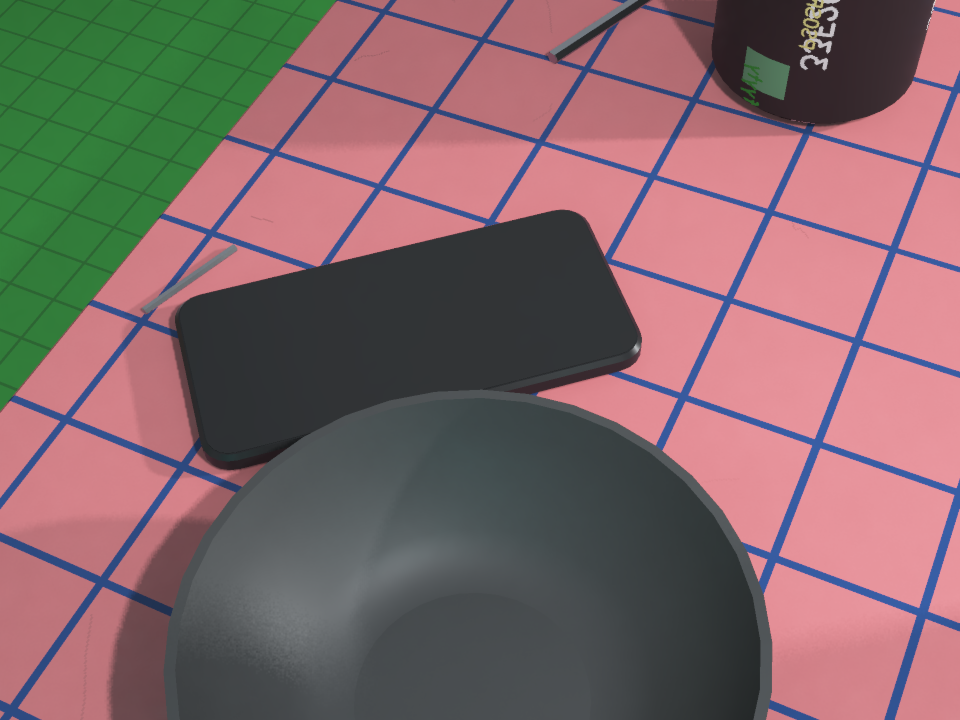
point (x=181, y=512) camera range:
44.5 centimetres.
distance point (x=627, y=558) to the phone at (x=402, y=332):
11.6 centimetres.
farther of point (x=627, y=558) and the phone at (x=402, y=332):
The phone at (x=402, y=332).
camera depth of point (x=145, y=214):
166.0 centimetres.
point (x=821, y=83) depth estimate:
52.0 centimetres.
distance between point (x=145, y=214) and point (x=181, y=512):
127.1 centimetres.
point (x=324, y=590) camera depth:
41.2 centimetres.
